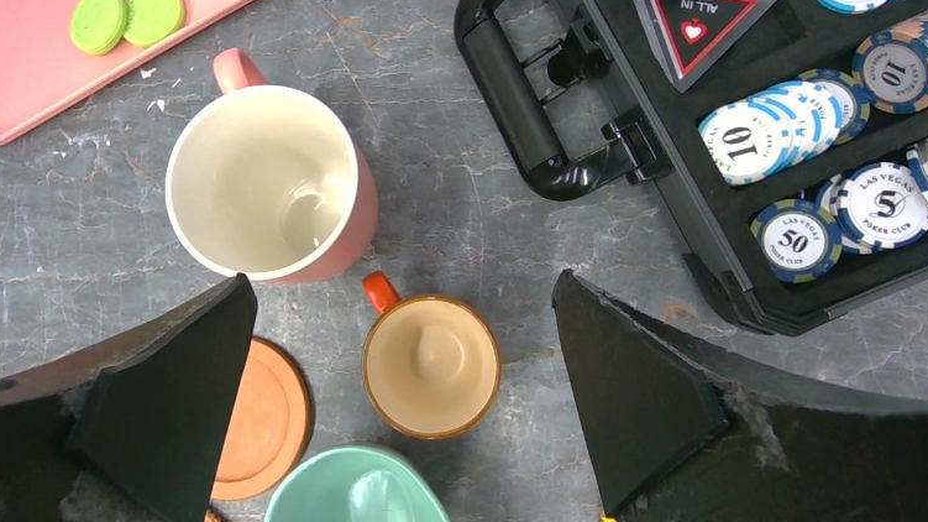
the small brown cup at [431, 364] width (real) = 2.5 in
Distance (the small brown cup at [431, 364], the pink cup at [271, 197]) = 5.1 in
